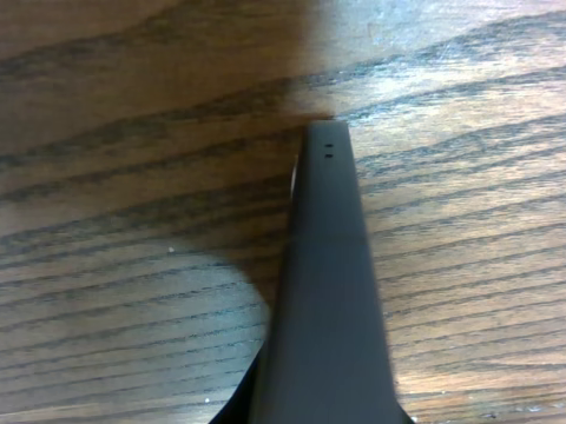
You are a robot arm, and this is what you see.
How much distance separates the camera from the spot at pixel [90, 113]?
=> 7.3 cm
Could you check which is nearer to the camera, the spot at pixel [230, 144] or the spot at pixel [235, 296]?
=> the spot at pixel [230, 144]
At what distance from the camera does the spot at pixel [230, 93] appear?
=> 7.2 cm
how far between the spot at pixel [230, 144] and the spot at pixel [90, 113]
=> 2.6 cm
Now find how far the spot at pixel [103, 187] is from the spot at pixel [206, 266].
=> 2.9 cm
From this vantage point, how far off is the spot at pixel [103, 187]?
=> 8.1 cm
Could you estimate how far the spot at pixel [206, 266] is from the camera?
=> 9.3 cm
